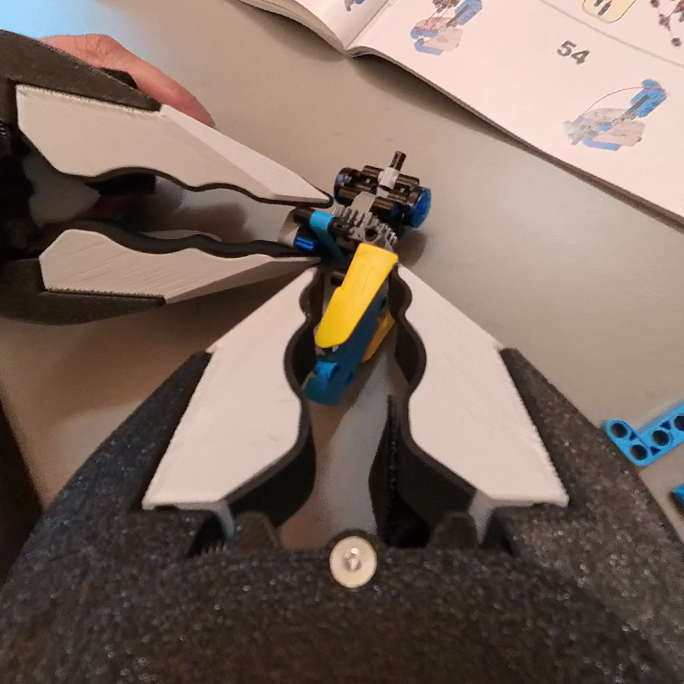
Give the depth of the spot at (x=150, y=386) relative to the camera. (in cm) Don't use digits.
Twenty centimetres
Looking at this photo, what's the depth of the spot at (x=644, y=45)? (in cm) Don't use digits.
Fifteen centimetres
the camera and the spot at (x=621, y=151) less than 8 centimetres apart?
No
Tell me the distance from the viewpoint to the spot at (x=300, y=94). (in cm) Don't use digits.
Twenty-one centimetres
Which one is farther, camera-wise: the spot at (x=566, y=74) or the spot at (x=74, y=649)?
The spot at (x=566, y=74)
